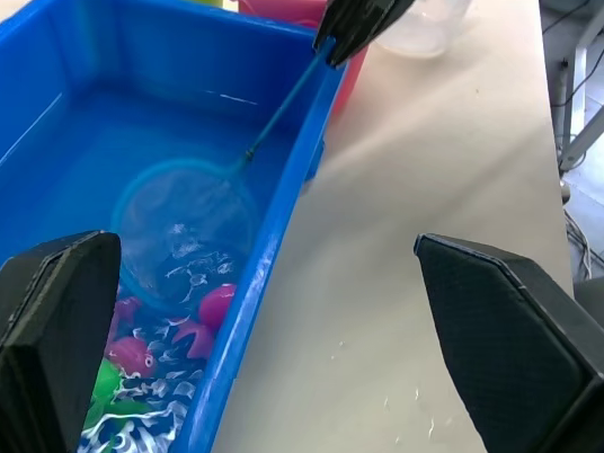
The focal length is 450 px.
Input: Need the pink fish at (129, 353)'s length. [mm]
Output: 23 millimetres
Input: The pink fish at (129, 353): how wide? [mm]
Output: 15 millimetres
